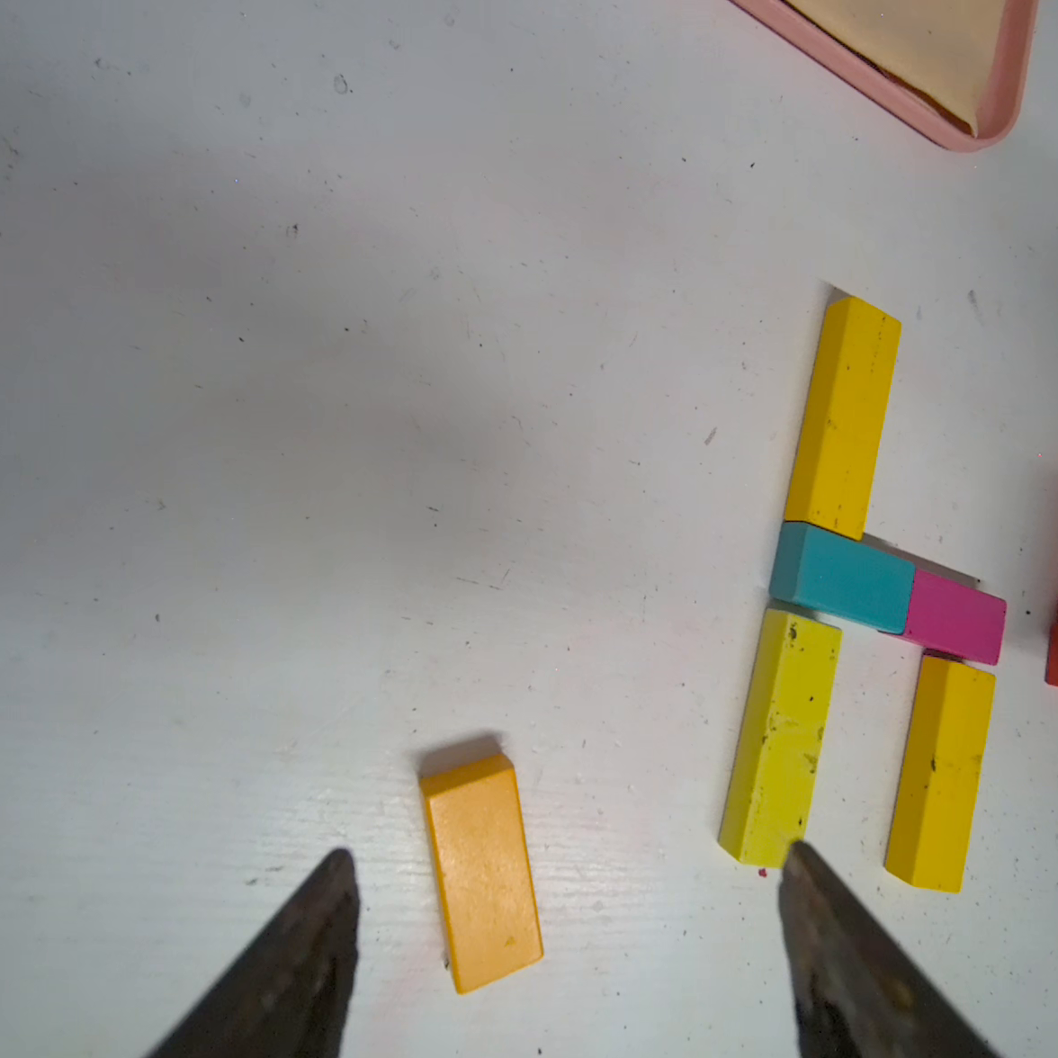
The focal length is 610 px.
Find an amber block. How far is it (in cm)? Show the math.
Pixel: (480, 873)
Edges: (437, 881), (528, 865)
Size in pixels = sqrt((528 - 437)**2 + (881 - 865)**2) = 92 px
True size ~ 2.8 cm
Distance from the camera = focal length * true size / size in pixels = 610 * 2.8 / 92 = 18.6 cm
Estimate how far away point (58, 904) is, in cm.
16.1
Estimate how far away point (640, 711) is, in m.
0.222
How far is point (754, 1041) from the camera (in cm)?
23.8
